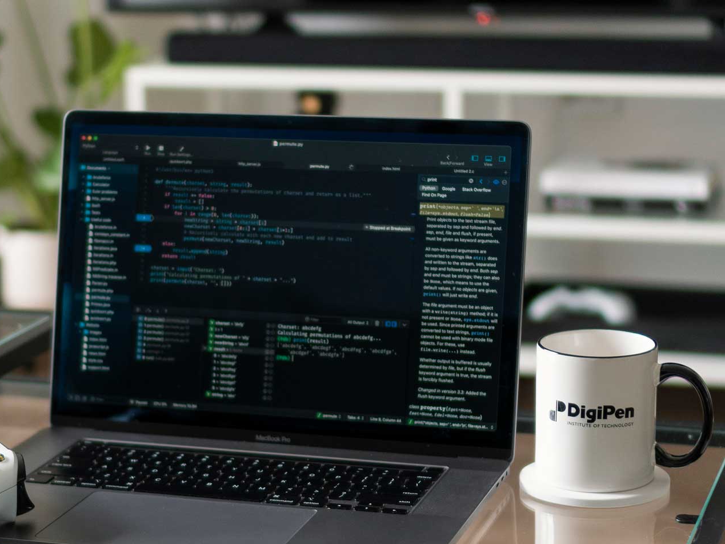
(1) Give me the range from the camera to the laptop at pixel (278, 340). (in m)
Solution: 1.337 m
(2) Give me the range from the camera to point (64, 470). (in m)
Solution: 1.281 m
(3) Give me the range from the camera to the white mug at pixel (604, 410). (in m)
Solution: 1.203 m
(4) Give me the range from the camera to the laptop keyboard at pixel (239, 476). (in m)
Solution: 1.270 m
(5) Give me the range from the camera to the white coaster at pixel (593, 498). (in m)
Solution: 1.210 m
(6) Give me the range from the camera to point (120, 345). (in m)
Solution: 1.365 m
